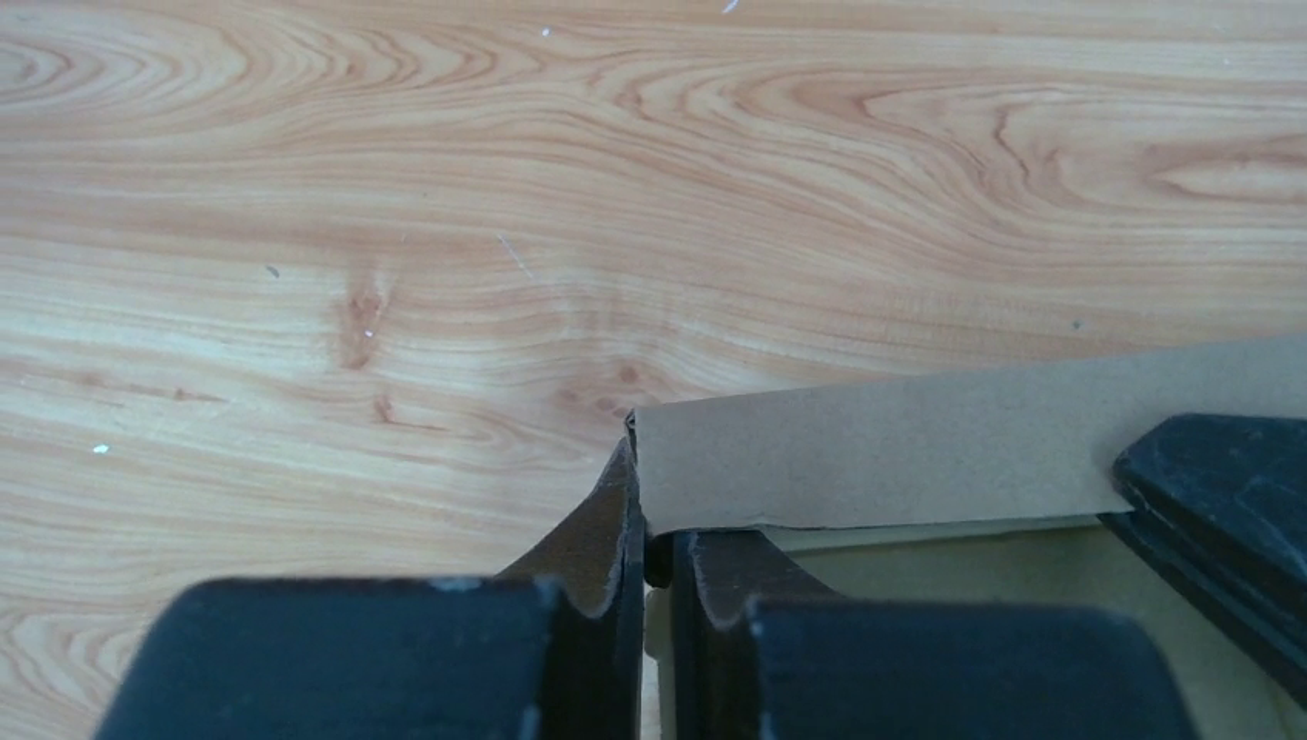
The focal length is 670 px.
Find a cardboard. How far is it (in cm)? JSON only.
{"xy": [954, 447], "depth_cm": 9.7}
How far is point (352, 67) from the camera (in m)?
0.241
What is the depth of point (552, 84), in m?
0.224
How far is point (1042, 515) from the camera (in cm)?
9.1
